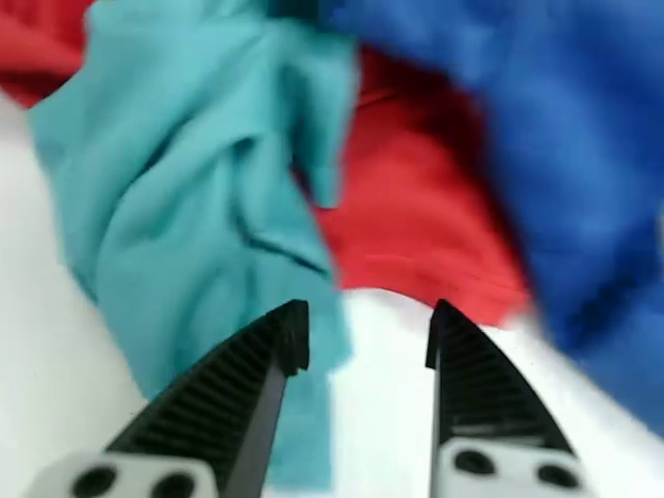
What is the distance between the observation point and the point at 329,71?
7.10 inches

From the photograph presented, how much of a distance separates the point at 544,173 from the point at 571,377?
0.081 meters

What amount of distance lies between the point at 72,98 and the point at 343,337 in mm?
154

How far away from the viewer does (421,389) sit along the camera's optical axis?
19.9cm

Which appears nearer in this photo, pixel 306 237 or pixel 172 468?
pixel 172 468

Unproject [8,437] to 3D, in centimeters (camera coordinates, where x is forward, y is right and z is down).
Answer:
(23.6, -16.3, 9.5)

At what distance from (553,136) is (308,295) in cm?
11.3

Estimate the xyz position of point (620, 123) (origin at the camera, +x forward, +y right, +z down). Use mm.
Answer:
(172, 106, -46)

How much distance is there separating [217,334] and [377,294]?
68 mm

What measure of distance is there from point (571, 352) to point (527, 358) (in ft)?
0.054

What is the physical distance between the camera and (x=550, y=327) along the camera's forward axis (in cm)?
18.7

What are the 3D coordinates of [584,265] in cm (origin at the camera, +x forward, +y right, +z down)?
(18.1, 9.8, 0.6)

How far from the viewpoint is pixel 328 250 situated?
7.92 inches

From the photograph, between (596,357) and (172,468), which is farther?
(596,357)

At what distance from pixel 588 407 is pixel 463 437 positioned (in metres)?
0.134

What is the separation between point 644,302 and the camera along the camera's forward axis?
0.568 ft

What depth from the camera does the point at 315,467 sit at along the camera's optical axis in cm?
20.3

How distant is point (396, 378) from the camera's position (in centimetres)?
20.1

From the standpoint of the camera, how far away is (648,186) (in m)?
0.175

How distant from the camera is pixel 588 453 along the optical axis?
0.187 metres
